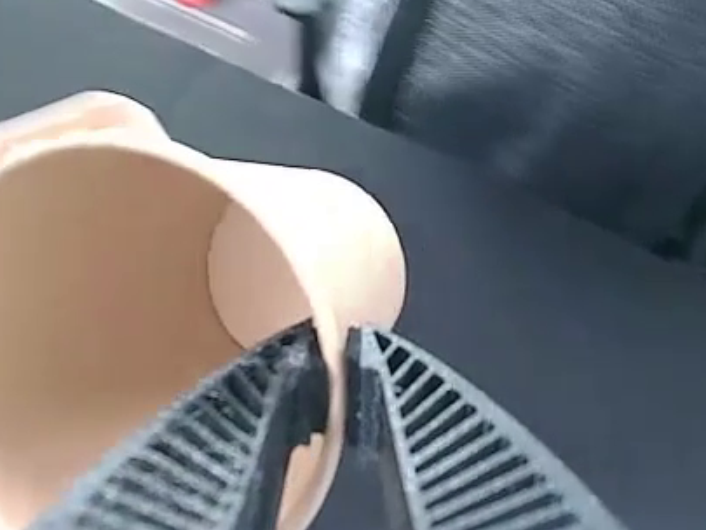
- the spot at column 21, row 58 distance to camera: 56 cm.
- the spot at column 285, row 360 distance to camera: 12 cm.
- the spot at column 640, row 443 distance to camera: 44 cm.
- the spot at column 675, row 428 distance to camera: 45 cm.
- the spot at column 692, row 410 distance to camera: 45 cm.
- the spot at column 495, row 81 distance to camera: 65 cm.
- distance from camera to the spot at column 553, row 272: 50 cm.
